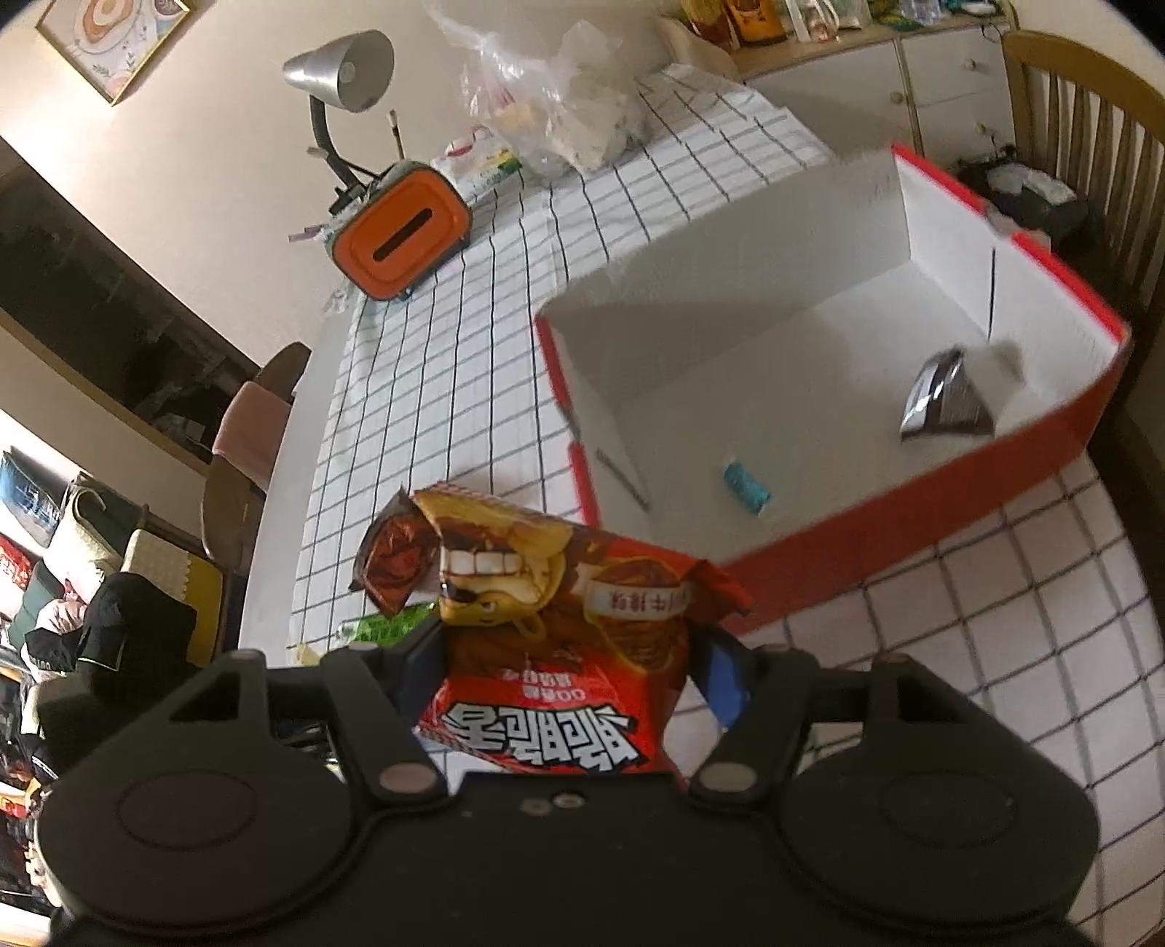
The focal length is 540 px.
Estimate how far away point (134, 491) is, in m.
1.640
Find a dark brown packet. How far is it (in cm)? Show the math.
Pixel: (398, 547)
Endpoints: (366, 532), (426, 574)
Apparent size = √((426 - 366)² + (574 - 532)²) = 73 px
Real size ≈ 5.8 cm
Depth = focal length × real size / apparent size = 540 × 5.8 / 73 = 42.9 cm
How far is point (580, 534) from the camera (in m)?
0.121
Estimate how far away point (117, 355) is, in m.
2.307
